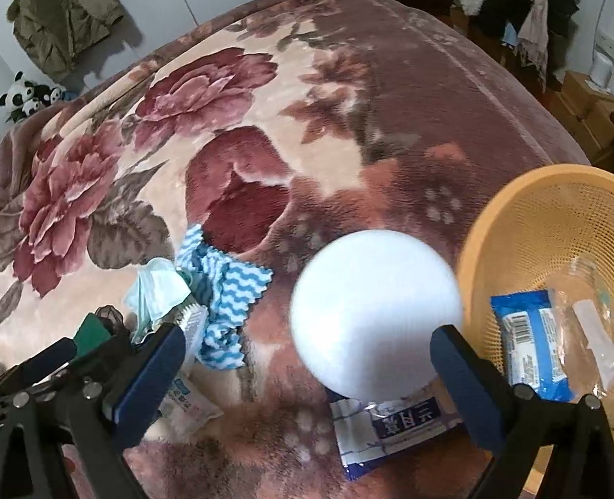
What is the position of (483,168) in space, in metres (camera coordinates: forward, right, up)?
(0.307, 0.218, 0.100)

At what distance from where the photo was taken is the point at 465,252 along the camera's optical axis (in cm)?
19.4

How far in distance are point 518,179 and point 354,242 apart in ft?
0.551

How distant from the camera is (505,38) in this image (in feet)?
2.775

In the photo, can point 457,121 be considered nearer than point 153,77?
Yes

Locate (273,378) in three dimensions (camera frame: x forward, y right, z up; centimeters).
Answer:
(27.1, -3.3, -12.8)

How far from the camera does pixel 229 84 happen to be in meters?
0.570

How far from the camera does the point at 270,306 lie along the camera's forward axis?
0.979 feet

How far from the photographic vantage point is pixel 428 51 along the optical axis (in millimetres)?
447

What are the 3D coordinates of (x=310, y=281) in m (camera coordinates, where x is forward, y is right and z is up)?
(0.165, 0.002, -0.018)

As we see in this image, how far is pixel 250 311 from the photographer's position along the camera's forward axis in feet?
0.977

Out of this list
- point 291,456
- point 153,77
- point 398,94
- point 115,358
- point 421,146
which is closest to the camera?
point 115,358

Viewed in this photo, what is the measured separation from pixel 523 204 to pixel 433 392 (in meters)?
0.183

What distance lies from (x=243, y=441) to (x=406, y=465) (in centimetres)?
16.0

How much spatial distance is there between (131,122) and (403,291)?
80.9 cm

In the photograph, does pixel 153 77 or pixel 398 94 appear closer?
pixel 398 94

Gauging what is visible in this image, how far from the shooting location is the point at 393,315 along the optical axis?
0.147 metres

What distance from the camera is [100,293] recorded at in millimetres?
383

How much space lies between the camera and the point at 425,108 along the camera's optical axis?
1.233 ft

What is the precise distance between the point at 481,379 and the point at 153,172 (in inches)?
21.71

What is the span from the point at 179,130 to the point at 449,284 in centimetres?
58.3

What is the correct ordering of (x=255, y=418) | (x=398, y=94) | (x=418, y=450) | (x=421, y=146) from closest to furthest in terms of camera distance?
(x=418, y=450), (x=255, y=418), (x=421, y=146), (x=398, y=94)

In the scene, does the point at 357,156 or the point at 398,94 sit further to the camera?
the point at 398,94
